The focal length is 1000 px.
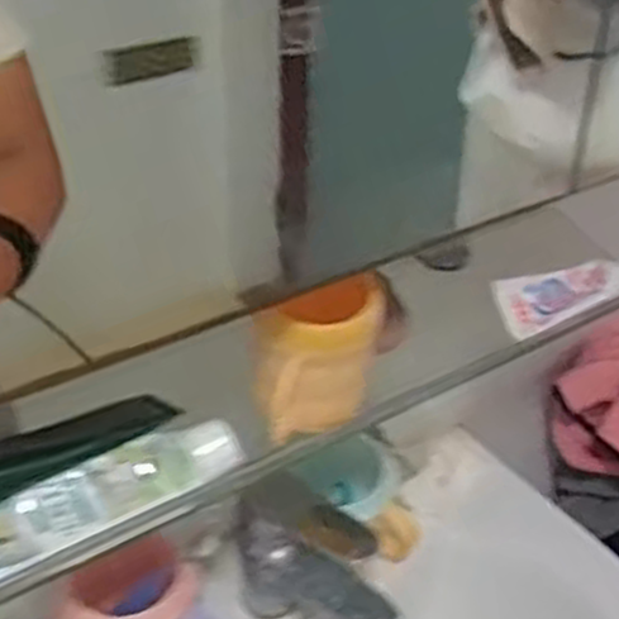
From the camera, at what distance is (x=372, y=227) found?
196.0cm

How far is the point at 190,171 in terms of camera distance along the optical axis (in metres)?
2.13

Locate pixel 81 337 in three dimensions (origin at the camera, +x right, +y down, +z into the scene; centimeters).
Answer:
(-51.6, 6.5, 237.8)

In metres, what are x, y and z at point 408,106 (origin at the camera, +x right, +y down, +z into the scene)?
(0.176, -0.358, 1.762)

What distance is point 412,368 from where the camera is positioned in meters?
1.11

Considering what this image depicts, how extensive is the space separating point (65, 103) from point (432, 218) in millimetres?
760

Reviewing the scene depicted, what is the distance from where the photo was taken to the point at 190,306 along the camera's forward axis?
232.3 centimetres

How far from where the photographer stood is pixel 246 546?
2.446 feet

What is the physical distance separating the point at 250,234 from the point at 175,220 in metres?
0.16

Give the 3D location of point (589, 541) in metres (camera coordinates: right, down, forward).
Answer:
(0.225, 0.187, 0.780)

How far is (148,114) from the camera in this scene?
2.06 meters

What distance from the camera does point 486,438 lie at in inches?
40.92

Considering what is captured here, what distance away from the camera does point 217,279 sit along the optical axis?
2.28m

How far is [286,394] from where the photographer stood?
59.2cm

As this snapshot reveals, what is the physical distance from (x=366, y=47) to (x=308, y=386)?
127.3 centimetres

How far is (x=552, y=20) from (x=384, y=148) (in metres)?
0.86

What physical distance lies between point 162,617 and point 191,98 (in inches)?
58.59
